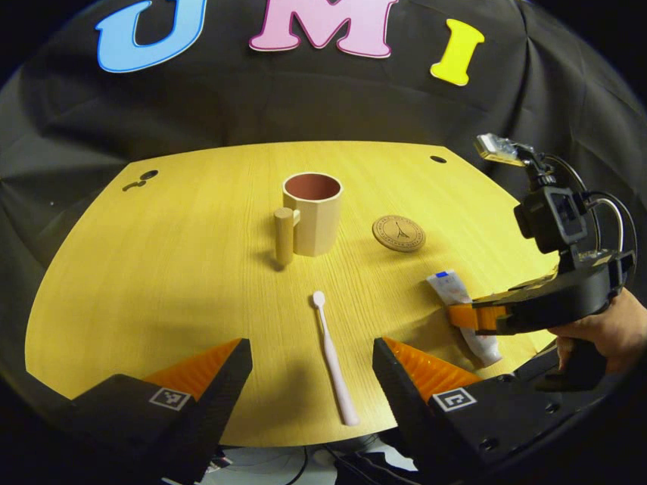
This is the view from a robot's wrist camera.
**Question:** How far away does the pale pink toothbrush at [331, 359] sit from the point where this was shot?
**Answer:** Around 22.6 cm

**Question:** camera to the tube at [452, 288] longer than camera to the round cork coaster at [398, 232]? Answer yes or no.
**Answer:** No

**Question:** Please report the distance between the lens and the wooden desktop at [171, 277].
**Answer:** Around 28.4 cm

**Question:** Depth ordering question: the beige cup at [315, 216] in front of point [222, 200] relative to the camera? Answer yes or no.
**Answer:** Yes

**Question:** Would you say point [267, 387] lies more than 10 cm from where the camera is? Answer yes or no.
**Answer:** Yes

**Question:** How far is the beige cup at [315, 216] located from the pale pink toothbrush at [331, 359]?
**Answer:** Around 19.0 cm

